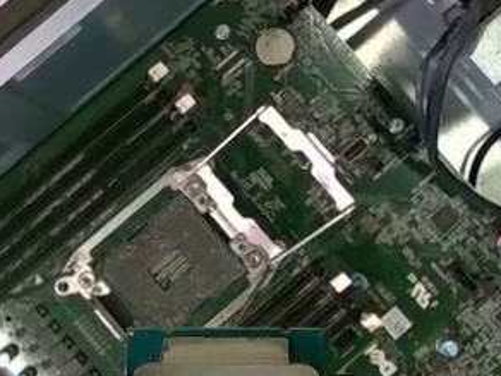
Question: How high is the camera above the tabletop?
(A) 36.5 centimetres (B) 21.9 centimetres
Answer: (A)

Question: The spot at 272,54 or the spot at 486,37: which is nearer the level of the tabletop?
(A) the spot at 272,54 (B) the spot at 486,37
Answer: (A)

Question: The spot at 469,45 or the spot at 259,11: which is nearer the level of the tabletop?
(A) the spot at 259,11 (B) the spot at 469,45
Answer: (A)

